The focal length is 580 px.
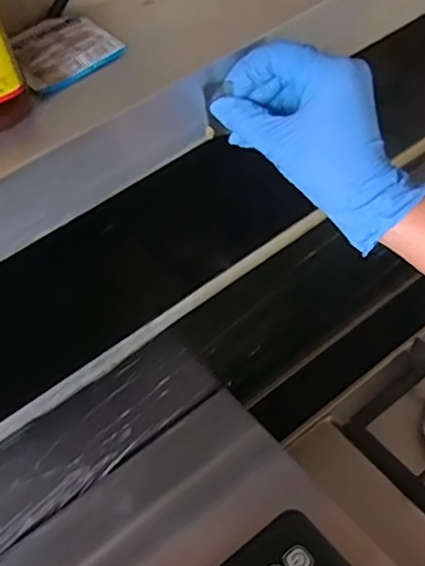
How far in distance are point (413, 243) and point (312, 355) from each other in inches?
15.95

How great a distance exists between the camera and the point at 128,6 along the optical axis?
41.4 cm

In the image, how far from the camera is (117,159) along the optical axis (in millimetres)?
385

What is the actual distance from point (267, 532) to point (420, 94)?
2.128ft

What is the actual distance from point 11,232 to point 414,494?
55.3 centimetres

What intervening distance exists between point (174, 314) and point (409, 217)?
0.225 metres

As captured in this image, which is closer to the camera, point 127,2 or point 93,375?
point 127,2

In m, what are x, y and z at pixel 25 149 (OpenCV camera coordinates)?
(-0.112, -0.079, 0.359)

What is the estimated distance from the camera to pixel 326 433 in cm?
72.6

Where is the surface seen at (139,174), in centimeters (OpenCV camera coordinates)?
(-4.8, -6.9, 39.0)

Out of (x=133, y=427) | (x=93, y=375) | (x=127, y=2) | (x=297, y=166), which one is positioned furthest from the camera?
(x=133, y=427)

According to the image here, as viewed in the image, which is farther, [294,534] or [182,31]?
[294,534]

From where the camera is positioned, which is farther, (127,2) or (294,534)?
(294,534)

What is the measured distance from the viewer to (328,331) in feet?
2.442

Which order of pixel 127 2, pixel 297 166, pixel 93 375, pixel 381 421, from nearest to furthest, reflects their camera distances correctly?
pixel 297 166 < pixel 127 2 < pixel 93 375 < pixel 381 421

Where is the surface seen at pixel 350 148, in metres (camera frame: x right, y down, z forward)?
(0.082, -0.078, 0.355)

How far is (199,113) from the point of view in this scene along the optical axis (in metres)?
0.396

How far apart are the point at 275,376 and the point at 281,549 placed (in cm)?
27.5

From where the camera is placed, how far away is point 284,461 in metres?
0.602

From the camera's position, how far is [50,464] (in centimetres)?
53.5

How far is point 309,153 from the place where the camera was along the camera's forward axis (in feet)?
1.190

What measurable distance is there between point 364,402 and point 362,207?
0.457 meters

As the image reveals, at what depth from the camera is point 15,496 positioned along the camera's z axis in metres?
0.528
